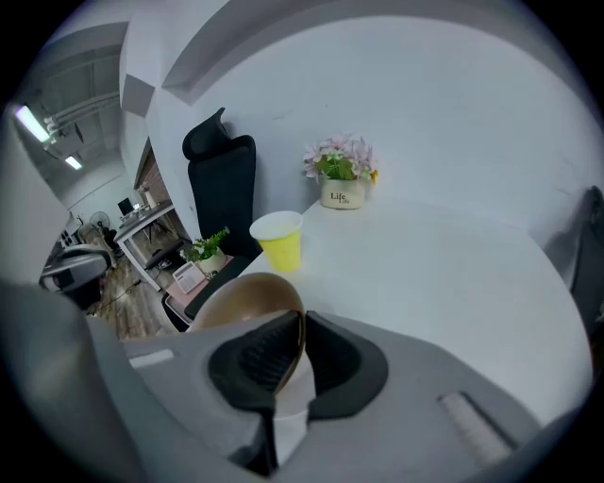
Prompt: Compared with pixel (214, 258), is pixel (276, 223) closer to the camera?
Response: yes

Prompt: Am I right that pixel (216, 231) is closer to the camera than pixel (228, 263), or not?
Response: no

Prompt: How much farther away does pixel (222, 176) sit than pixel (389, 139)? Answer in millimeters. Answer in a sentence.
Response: With pixel (389, 139) set to zero depth, pixel (222, 176) sits at 231 millimeters.

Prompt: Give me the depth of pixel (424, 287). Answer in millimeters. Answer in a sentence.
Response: The distance between the lens and pixel (424, 287) is 154 millimeters.

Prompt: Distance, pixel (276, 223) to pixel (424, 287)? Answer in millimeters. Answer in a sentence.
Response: The vector from pixel (276, 223) to pixel (424, 287) has a length of 230 millimeters.

